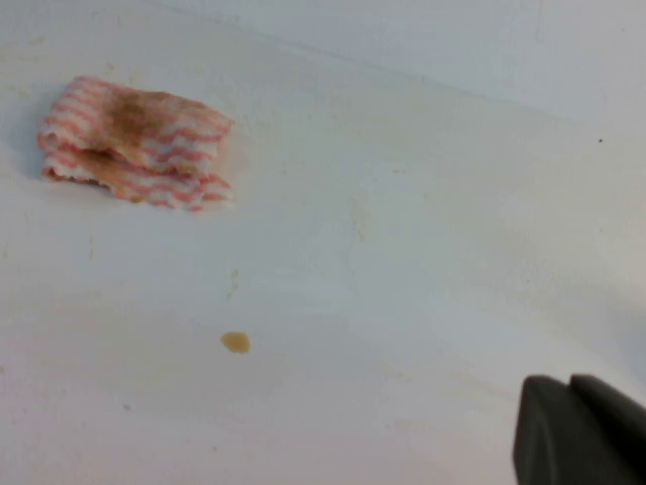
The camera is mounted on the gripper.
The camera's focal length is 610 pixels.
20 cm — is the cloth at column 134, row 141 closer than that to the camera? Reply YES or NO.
NO
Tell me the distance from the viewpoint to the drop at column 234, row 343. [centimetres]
30.5 cm
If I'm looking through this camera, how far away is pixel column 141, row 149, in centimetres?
38.9 cm
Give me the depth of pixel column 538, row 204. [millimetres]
466 mm
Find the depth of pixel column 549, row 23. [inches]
20.9 in
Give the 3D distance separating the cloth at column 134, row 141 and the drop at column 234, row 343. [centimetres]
16.0 cm
